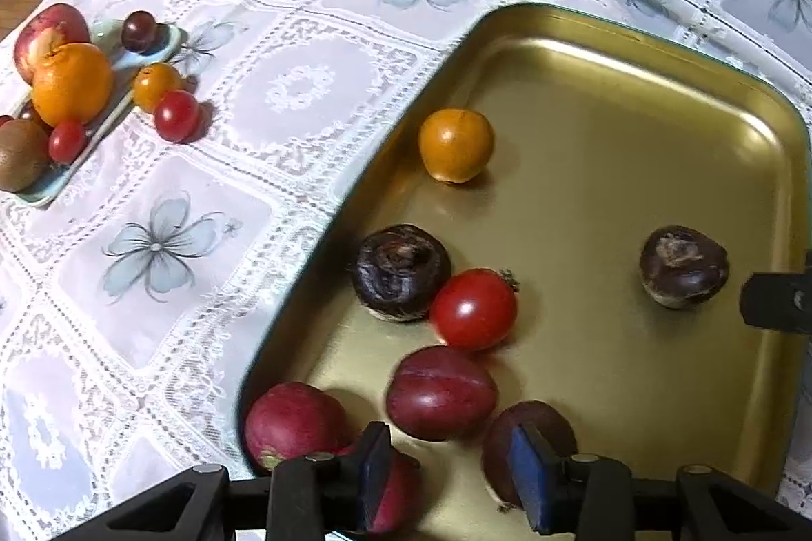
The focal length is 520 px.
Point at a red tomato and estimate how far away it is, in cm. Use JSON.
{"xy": [475, 308], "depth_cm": 20.3}
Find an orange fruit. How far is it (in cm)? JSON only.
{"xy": [456, 145], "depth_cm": 23.5}
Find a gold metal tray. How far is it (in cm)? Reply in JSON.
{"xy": [618, 93], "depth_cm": 28.3}
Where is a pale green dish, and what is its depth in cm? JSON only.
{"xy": [58, 188], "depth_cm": 28.0}
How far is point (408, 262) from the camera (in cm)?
21.5
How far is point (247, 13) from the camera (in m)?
0.329
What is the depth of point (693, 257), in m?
0.205
